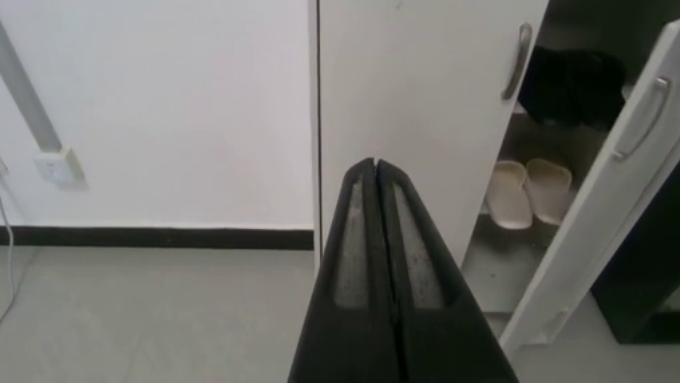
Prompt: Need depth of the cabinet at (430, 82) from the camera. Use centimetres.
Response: About 50.6 cm.

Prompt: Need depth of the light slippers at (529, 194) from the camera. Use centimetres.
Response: About 77.2 cm.

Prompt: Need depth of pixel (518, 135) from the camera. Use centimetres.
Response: About 87.0 cm.

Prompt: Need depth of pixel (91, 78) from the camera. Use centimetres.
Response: About 80.0 cm.

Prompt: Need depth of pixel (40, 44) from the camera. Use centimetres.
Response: About 75.8 cm.

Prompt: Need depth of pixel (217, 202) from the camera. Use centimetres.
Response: About 100.7 cm.

